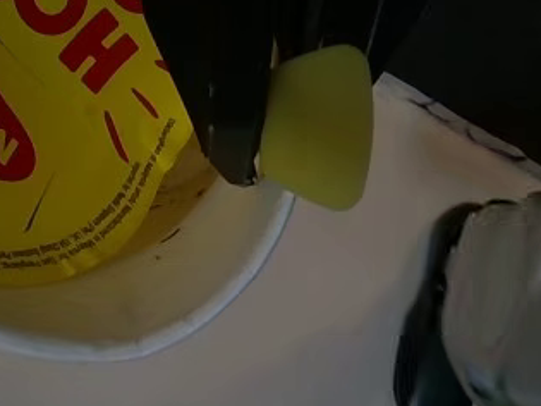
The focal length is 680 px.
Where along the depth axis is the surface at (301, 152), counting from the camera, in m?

Estimated at 0.086 meters.

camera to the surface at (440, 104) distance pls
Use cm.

The camera is 65.3 centimeters from the surface at (440, 104).

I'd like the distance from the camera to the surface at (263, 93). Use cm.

Somewhere near 8.2 centimeters.

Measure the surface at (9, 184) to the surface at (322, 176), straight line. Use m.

About 0.063 meters.

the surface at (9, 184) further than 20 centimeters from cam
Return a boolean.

False

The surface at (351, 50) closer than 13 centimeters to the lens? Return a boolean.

True

